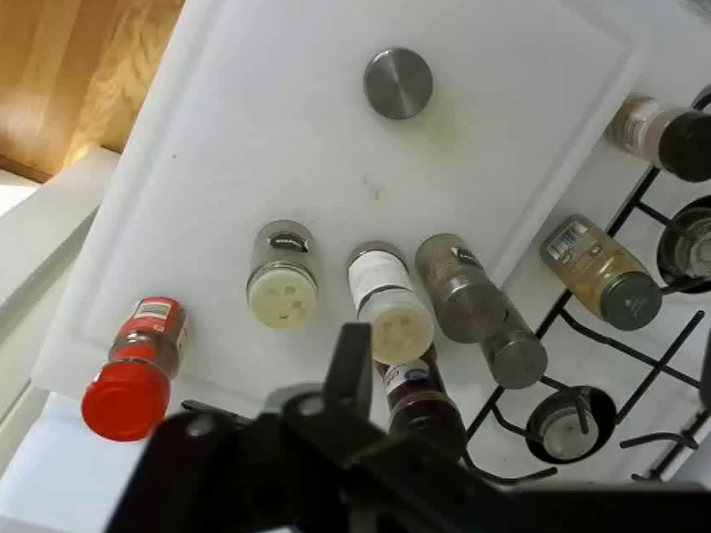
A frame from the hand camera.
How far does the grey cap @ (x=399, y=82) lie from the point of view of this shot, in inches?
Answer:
15.8 in
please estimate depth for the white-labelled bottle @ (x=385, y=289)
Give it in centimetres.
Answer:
38.5 cm
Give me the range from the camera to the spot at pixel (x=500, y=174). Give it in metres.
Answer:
0.448 m
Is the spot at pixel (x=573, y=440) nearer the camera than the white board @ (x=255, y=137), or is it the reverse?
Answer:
the white board @ (x=255, y=137)
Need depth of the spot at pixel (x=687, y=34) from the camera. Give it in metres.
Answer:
0.448 m
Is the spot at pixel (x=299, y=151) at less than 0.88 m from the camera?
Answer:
yep
